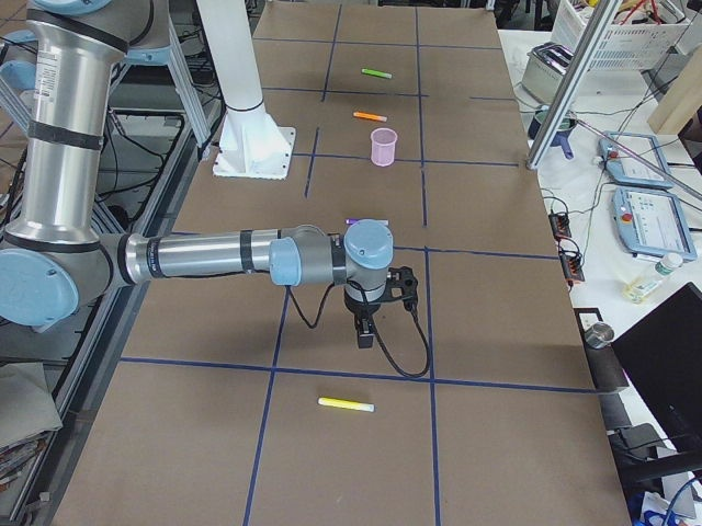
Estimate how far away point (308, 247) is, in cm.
62.4
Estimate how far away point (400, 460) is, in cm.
90.9
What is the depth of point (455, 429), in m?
0.944
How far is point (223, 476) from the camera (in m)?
0.889
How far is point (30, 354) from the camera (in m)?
1.809
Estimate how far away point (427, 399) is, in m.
0.982
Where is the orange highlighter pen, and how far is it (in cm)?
(358, 114), 161.4 cm
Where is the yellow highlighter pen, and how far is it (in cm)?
(329, 402), 97.1 cm
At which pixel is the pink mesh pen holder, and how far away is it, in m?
(383, 147), 1.383 m
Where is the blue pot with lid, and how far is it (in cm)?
(568, 123), 163.7 cm
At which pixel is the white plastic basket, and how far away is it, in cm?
(640, 34), 184.4 cm
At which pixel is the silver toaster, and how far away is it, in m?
(546, 64), 1.772 m
